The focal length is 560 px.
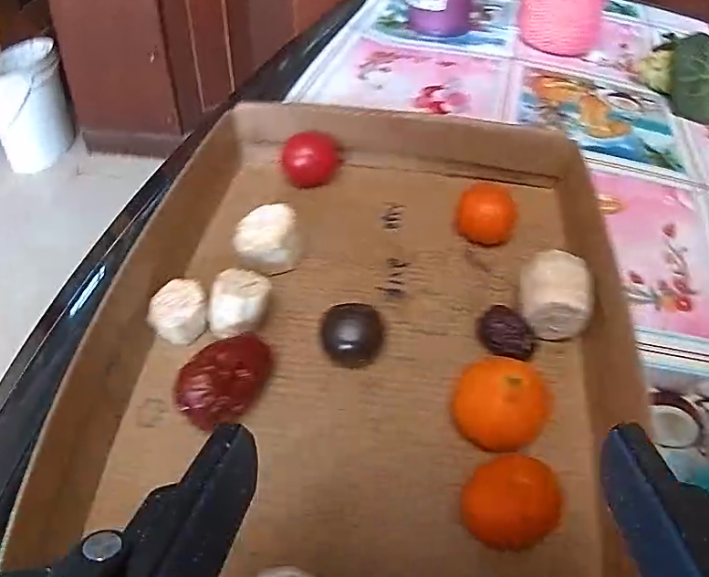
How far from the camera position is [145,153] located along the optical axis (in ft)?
5.440

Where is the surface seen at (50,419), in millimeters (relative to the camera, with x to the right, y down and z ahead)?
(-110, 46, 176)

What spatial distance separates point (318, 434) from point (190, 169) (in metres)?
0.153

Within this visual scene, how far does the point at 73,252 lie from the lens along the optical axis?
1401 mm

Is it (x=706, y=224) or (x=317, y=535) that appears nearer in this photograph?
(x=317, y=535)

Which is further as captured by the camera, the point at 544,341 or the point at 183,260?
the point at 183,260

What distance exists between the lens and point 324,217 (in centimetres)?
29.8

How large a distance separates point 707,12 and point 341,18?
1.095 meters

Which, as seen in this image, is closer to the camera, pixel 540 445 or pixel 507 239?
pixel 540 445

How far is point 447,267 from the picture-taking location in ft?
0.890

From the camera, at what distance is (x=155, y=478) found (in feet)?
0.653

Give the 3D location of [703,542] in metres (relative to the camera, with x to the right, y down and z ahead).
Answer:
(0.050, 0.039, 0.065)

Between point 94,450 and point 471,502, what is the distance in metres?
0.143

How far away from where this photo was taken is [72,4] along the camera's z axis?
1.315 meters

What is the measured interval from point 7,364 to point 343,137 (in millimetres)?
1215

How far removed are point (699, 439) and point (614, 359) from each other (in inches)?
2.28

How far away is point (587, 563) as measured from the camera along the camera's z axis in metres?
0.171

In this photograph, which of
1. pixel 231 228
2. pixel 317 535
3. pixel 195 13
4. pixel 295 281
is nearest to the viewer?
pixel 317 535

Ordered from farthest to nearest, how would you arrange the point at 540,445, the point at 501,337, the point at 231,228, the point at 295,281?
the point at 231,228, the point at 295,281, the point at 501,337, the point at 540,445

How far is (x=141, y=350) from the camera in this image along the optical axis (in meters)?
0.236

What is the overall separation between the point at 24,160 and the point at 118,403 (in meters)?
1.826

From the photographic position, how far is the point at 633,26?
50.4cm

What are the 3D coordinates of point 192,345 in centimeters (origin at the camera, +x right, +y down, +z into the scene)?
(-7.3, 2.5, 24.2)
